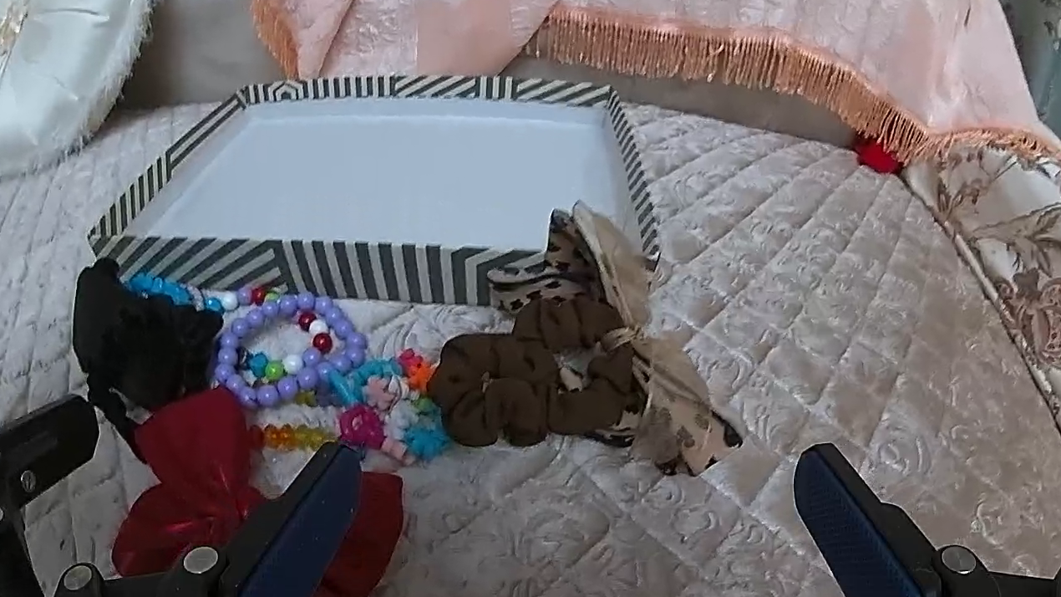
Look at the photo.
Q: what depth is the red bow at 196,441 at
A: ~14.3 cm.
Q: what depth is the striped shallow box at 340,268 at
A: ~22.6 cm.
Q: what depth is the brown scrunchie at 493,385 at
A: ~17.0 cm.
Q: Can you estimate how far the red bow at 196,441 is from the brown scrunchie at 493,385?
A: ~11.2 cm.
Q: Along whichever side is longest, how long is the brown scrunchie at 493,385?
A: ~7.8 cm.
